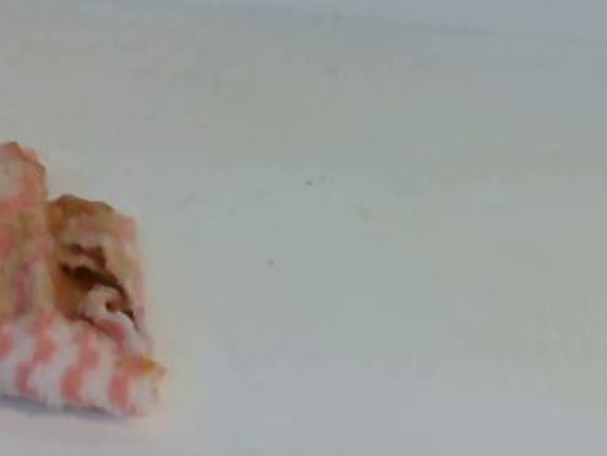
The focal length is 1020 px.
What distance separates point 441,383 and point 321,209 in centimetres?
10.8

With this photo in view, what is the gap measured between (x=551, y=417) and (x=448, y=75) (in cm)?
24.4

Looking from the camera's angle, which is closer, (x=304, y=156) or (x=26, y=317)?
(x=26, y=317)

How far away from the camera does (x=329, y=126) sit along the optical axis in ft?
1.615

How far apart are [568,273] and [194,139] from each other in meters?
0.176

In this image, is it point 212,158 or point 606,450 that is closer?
point 606,450

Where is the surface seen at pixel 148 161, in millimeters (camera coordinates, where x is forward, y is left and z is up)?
(452, 67, 29)

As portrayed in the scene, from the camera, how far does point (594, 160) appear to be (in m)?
0.494

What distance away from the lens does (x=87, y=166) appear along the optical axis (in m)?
0.443

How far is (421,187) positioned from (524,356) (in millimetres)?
110

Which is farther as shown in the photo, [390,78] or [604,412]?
[390,78]

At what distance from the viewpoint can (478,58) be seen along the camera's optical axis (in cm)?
56.6

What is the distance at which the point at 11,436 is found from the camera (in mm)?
319

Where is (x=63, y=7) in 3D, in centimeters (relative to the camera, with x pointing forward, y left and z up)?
(55.2, 12.5, 11.4)

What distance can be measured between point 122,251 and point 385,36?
0.254m

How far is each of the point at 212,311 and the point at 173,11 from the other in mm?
242

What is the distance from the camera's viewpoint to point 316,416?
1.115ft

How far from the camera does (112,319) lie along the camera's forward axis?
1.115 feet

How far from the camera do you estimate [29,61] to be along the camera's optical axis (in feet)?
1.657

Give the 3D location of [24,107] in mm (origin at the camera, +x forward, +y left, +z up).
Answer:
(474, 125, 54)

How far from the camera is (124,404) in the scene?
0.319 meters
